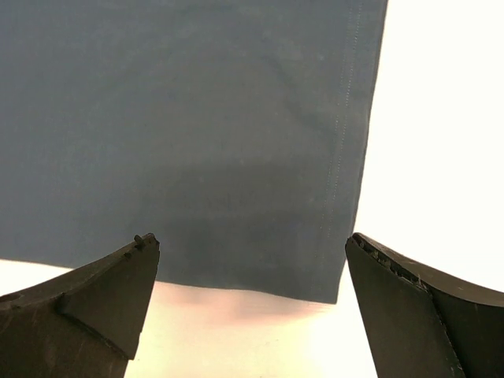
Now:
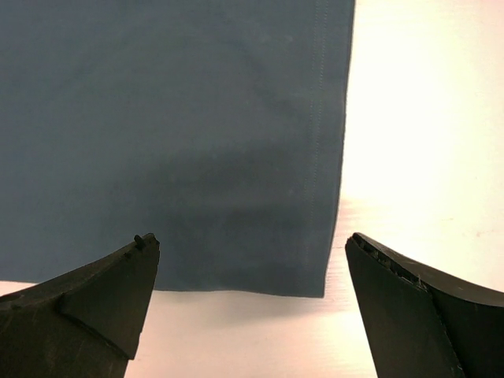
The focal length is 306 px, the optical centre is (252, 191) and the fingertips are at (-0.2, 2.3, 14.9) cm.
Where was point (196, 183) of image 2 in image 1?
[222, 185]
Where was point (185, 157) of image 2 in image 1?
[214, 160]
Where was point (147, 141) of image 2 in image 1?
[180, 144]
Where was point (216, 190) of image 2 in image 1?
[241, 194]
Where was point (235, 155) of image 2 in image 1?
[261, 162]
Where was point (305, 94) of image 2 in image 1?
[331, 109]
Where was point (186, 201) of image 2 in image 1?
[211, 201]
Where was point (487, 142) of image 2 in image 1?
out of view
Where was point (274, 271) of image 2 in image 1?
[290, 274]
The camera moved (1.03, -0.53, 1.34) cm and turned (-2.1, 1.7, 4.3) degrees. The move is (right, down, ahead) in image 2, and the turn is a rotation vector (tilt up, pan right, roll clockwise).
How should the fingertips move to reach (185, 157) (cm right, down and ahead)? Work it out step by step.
Match in image 1: (214, 160)
Lens distortion: small
Without the rotation = (214, 160) rotated by (2.1, -1.7, -4.3) degrees = (202, 152)
Parallax in x = 202 - 185 = 17 px
Pixels from centre = 202 - 252 = -50 px
Depth = (focal length * move right - pixels from centre * move ahead) / parallax = (306 * 1.03 - (-50) * 1.34) / 17 = (315.18 - (-67)) / 17 = 382.18 / 17 = 22.5 cm
Right of the camera = (x - centre x) * depth / focal length = (185 - 252) * 22.5 / 306 = -4.9 cm
Down from the camera = (y - centre y) * depth / focal length = (157 - 191) * 22.5 / 306 = -2.5 cm
Offset = (right, down, depth) - fingertips = (-4.9, -2.5, 22.5) - (-0.2, 2.3, 14.9) = (-4.7, -4.8, 7.6) cm
Between the fingers? no
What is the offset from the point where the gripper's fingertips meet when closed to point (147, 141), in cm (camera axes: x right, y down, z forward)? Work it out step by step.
Match in image 1: (180, 144)
Lens distortion: small
Without the rotation = (180, 144) rotated by (2.1, -1.7, -4.3) degrees = (166, 138)
Parallax in x = 166 - 147 = 19 px
Pixels from centre = 166 - 252 = -86 px
Depth = (focal length * move right - pixels from centre * move ahead) / parallax = (306 * 1.03 - (-86) * 1.34) / 19 = (315.18 - (-115.24)) / 19 = 430.42 / 19 = 22.7 cm
Right of the camera = (x - centre x) * depth / focal length = (147 - 252) * 22.7 / 306 = -7.8 cm
Down from the camera = (y - centre y) * depth / focal length = (141 - 191) * 22.7 / 306 = -3.7 cm
Offset = (right, down, depth) - fingertips = (-7.8, -3.7, 22.7) - (-0.2, 2.3, 14.9) = (-7.6, -6.0, 7.8) cm
Between the fingers? no
